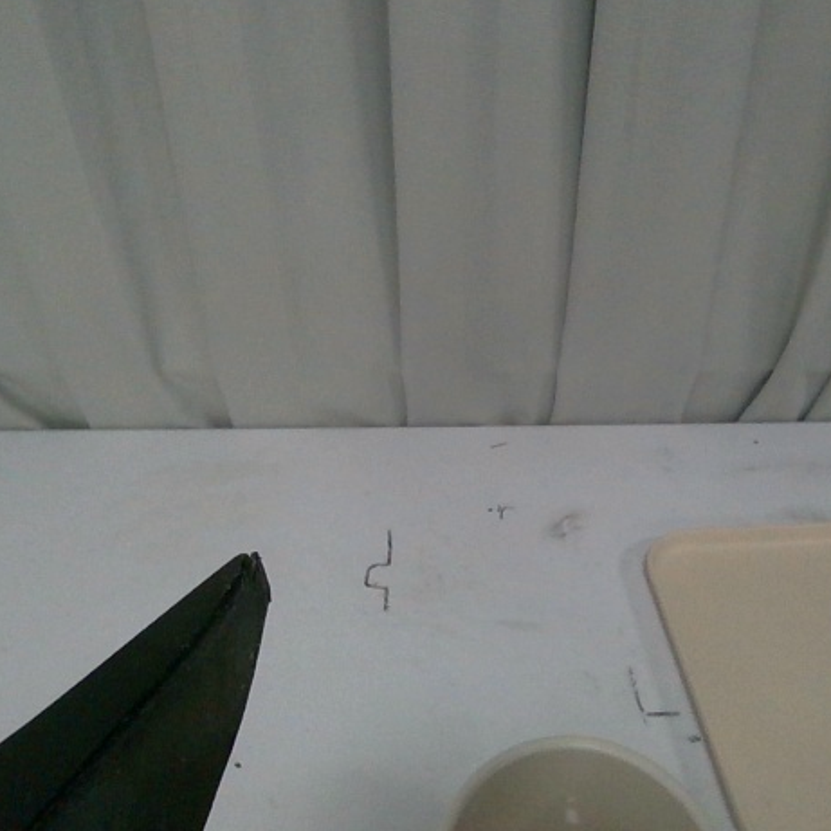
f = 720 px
The horizontal offset in the image from the tool tip to the beige rectangular plastic tray @ 754,597 is 15.9 cm to the right.
Distance from the claw tips to the cream-white round mug @ 617,786 is estimated at 23.8 cm.
The gripper's remaining advance to be level with the beige rectangular plastic tray @ 754,597 is 24.3 cm.
In the camera picture, the jaws need to travel toward the beige rectangular plastic tray @ 754,597 by going down.
